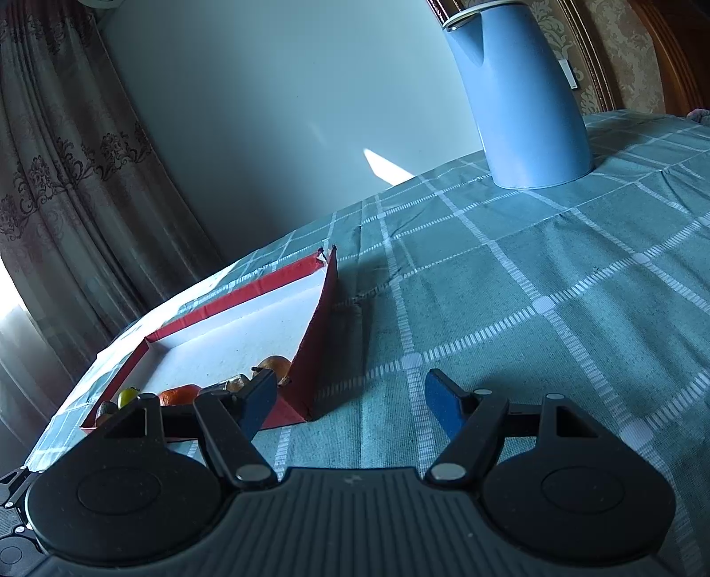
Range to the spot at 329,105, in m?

Close to 0.942m.

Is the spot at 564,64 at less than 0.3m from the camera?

no

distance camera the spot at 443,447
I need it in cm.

I'd estimate 14.1cm.

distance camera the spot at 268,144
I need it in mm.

About 1068mm.

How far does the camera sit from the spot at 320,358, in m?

Estimated at 0.243m.

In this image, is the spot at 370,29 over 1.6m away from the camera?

no

